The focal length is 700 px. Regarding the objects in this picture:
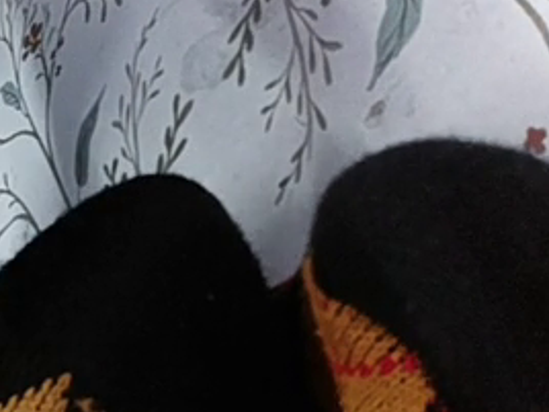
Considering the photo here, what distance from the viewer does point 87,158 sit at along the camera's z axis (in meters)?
0.189

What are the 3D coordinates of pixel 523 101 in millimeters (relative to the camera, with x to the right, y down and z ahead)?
(36, -15, 97)

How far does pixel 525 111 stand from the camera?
96 millimetres

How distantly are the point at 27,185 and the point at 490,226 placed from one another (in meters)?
0.172

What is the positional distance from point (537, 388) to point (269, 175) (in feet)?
0.242

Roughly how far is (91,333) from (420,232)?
0.144 feet

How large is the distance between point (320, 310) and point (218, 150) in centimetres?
6.6

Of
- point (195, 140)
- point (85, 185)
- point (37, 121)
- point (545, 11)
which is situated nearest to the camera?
point (545, 11)

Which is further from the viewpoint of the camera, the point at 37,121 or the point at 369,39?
the point at 37,121

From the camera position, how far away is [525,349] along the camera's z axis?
0.237 ft

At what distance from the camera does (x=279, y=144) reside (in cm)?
13.3

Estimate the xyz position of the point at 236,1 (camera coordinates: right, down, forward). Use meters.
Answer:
(-0.008, -0.046, 0.153)

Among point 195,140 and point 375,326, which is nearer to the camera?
point 375,326

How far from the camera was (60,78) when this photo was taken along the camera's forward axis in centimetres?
21.5

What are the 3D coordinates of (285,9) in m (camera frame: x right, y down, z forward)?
(0.003, -0.040, 0.140)

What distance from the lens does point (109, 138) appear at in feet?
0.595

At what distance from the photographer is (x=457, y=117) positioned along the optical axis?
0.343 feet

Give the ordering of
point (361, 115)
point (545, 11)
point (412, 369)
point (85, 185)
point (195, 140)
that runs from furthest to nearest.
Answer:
1. point (85, 185)
2. point (195, 140)
3. point (361, 115)
4. point (545, 11)
5. point (412, 369)

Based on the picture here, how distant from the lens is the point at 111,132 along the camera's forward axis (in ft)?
0.594

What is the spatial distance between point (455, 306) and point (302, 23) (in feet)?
0.256

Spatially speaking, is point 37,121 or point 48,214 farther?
point 37,121

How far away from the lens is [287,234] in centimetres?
12.5
